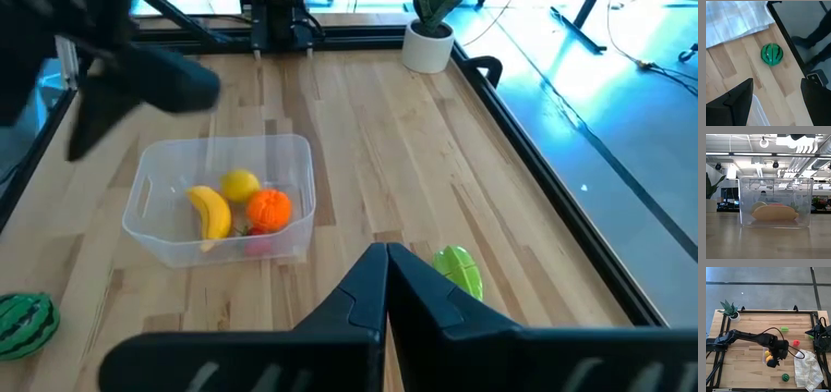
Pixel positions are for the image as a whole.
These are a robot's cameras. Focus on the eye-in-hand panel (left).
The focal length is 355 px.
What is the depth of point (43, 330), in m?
0.323
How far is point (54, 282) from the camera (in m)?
0.388
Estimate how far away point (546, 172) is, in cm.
54.9
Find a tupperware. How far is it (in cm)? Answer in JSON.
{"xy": [220, 212], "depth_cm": 42.4}
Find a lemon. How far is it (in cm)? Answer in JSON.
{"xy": [241, 184], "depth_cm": 44.8}
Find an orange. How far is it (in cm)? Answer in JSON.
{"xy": [269, 207], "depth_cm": 42.9}
